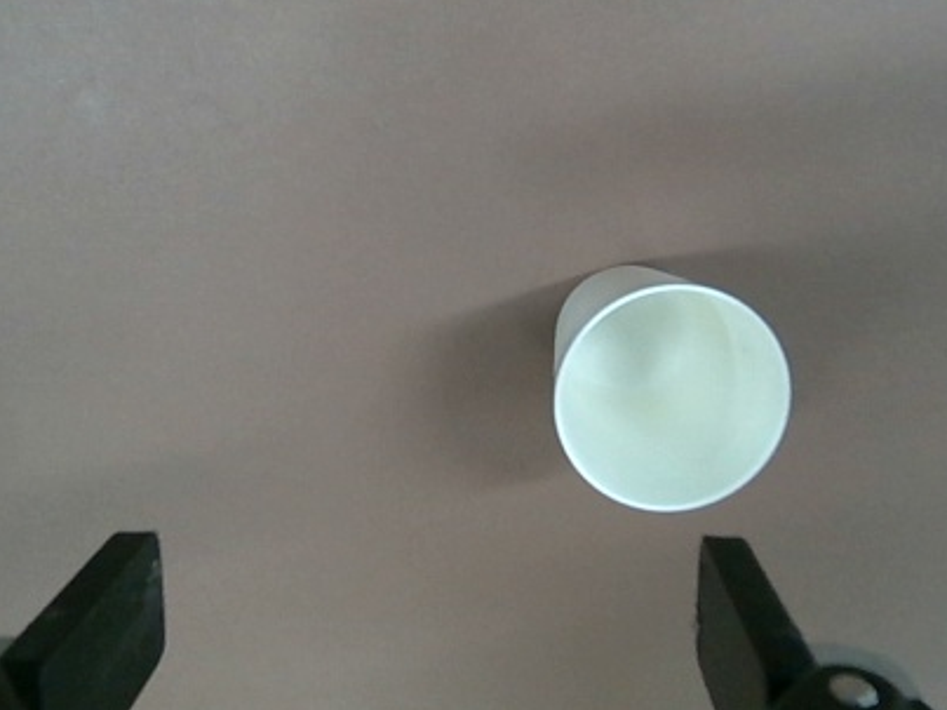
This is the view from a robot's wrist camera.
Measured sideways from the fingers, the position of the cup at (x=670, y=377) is 8.6 cm to the right.
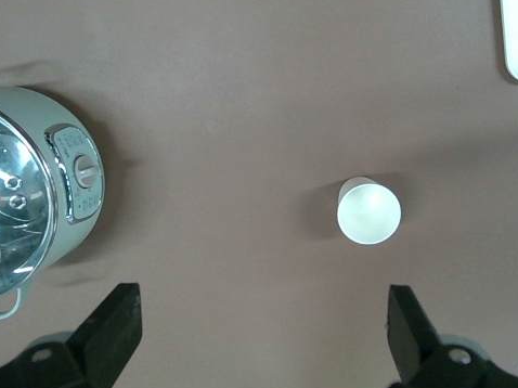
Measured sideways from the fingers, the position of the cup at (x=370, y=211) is 10.8 cm to the right.
